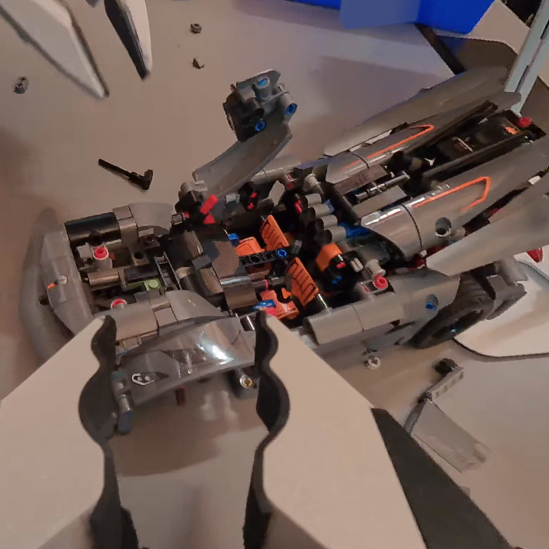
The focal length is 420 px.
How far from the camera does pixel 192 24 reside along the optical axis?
45.1 cm

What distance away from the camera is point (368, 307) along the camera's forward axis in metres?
0.21

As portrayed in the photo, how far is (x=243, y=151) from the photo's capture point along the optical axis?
0.24m

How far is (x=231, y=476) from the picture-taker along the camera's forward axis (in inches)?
7.25

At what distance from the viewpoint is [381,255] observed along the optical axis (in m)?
0.23

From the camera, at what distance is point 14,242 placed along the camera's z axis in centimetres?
23.1

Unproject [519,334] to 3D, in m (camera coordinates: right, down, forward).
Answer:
(0.151, 0.044, 0.304)

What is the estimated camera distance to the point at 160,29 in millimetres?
439

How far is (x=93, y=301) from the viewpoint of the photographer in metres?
0.18

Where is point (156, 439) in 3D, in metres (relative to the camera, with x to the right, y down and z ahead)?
(-0.057, 0.080, 0.183)

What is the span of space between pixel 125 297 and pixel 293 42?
39.3 centimetres

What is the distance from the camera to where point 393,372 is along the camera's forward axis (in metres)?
0.26

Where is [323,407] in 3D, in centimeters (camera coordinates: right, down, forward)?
(1.0, 3.0, 9.2)
